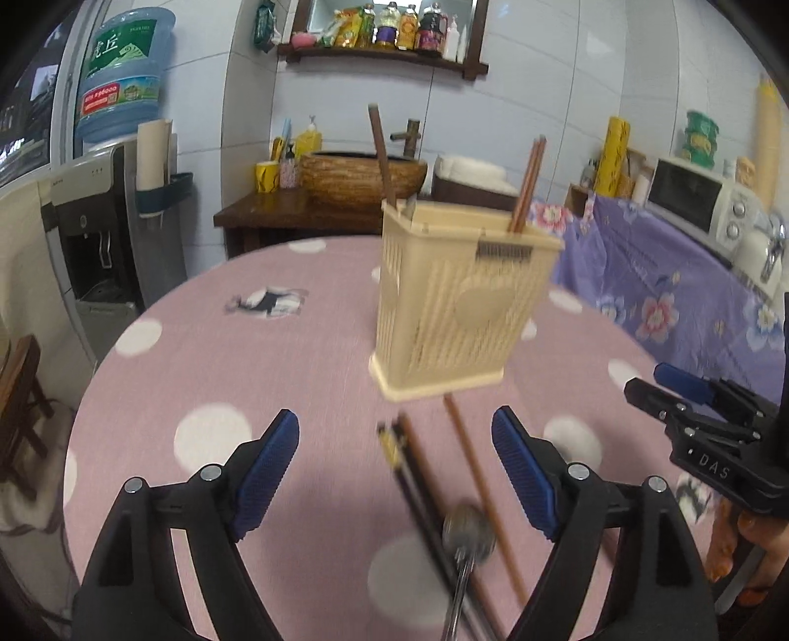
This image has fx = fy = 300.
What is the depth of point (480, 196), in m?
0.669
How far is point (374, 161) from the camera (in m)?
0.670
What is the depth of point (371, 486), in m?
0.196
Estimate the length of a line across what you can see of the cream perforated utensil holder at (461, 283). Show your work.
Real size ≈ 17.1 cm
Edges: (458, 389), (475, 207)
Size in pixels = √((475 − 458)² + (389 − 207)²) = 183 px
